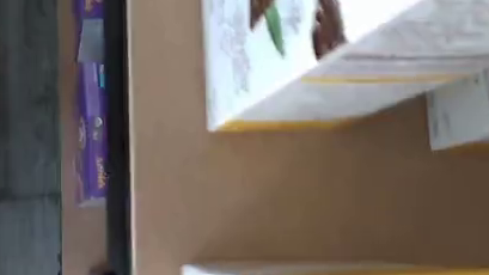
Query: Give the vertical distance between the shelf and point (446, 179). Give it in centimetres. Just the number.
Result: 0.0
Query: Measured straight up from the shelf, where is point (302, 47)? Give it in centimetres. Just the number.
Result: 10.5
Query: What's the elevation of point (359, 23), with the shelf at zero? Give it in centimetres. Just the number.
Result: 13.5
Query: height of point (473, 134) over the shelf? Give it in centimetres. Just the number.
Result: 2.6
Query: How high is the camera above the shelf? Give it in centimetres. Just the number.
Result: 26.7
